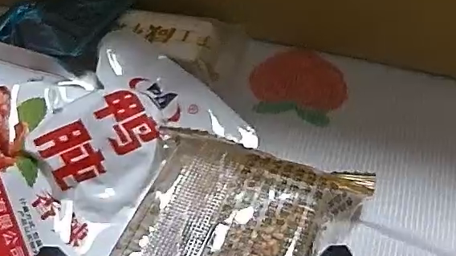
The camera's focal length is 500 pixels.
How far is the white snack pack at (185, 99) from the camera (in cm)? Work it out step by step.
Physical size ≈ 6.3 cm
Opposite edges: (99, 49), (258, 142)
Size in the image = √((258 - 99)² + (142 - 49)²) = 184 px
Depth = focal length × physical size / size in the image = 500 × 6.3 / 184 = 17.1 cm
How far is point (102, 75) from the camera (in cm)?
16.1
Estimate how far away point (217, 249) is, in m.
0.107
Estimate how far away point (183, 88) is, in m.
0.159
